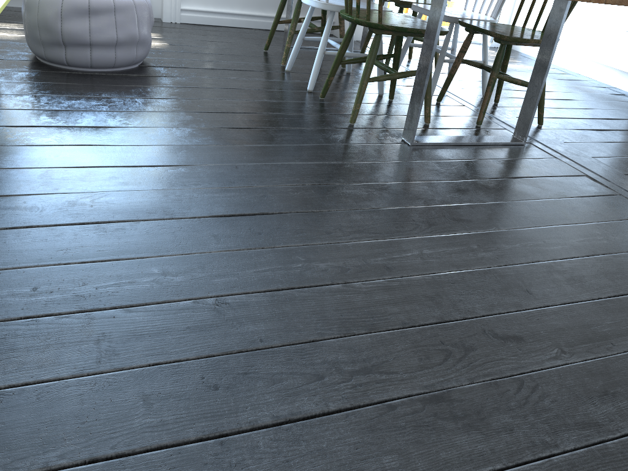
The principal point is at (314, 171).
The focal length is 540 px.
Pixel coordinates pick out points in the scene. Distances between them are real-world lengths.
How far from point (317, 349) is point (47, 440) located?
1.62 feet

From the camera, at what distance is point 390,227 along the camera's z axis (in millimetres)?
1588

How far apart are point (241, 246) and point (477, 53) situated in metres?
3.75

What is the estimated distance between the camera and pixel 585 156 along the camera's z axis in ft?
8.04

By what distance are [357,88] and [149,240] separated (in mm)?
1864

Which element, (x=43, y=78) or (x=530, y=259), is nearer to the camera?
(x=530, y=259)

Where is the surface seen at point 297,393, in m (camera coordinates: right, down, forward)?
(-0.03, 0.40, 0.98)

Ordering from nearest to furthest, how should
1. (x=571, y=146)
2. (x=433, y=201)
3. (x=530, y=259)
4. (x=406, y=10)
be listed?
(x=530, y=259), (x=433, y=201), (x=571, y=146), (x=406, y=10)

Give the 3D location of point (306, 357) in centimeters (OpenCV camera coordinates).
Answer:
(-1, 37, 106)

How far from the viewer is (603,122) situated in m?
3.06

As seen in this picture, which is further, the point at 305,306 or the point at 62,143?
the point at 62,143

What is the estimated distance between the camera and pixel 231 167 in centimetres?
181

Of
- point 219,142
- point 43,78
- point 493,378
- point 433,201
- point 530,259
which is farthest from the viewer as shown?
point 43,78

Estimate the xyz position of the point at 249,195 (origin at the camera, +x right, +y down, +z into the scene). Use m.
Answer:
(-0.20, 0.07, 1.64)

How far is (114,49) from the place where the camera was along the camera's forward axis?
101 inches

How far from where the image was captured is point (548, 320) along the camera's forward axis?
1285 mm

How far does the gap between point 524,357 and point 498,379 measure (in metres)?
0.10

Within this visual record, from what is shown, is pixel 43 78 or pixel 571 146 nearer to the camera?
pixel 43 78

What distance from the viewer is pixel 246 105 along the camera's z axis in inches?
96.0

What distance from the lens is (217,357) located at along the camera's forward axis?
103 cm

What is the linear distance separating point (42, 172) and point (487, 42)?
8.00ft

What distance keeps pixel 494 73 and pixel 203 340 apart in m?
2.02

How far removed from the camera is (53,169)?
162 centimetres
